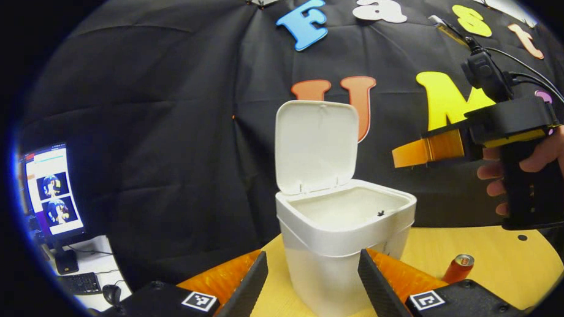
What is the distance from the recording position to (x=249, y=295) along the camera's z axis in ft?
0.30

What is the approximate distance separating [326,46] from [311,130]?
1.763ft

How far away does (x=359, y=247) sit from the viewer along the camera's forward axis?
0.20 metres

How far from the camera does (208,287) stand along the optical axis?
0.270ft

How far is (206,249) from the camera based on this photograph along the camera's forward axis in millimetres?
732

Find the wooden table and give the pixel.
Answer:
(477, 254)

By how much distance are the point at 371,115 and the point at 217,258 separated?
925 millimetres

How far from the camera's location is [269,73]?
2.407ft

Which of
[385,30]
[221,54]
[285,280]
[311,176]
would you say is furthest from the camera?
[221,54]

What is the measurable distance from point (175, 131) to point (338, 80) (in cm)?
63.0

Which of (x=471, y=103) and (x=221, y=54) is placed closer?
(x=471, y=103)

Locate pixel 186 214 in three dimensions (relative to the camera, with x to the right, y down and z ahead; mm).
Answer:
(-391, 241, 691)

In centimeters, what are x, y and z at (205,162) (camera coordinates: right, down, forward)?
(-30.6, 1.1, 73.6)

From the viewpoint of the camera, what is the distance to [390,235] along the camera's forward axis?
229 mm

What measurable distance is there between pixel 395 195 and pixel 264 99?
2.026 ft

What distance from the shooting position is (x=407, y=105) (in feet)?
1.71

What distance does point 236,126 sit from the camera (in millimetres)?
799

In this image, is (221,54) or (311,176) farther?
(221,54)
